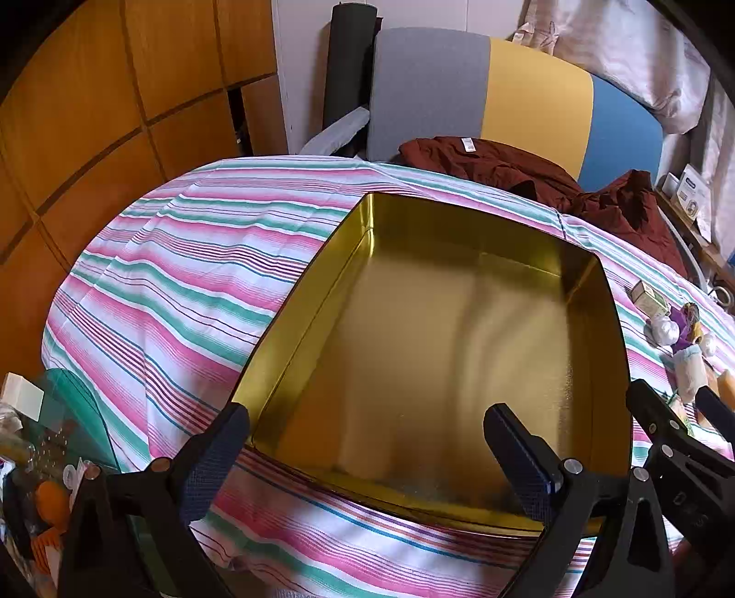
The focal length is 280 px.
Check whether the camera can see a striped tablecloth. Yes or no?
Yes.
